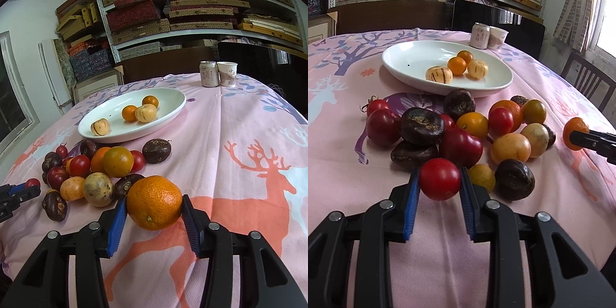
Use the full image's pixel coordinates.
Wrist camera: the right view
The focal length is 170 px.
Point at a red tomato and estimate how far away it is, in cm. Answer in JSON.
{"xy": [439, 178], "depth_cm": 10.5}
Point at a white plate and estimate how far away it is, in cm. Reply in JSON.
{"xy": [413, 59], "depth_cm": 34.7}
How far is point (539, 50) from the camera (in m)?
1.364
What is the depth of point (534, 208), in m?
0.135
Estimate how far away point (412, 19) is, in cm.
104.9
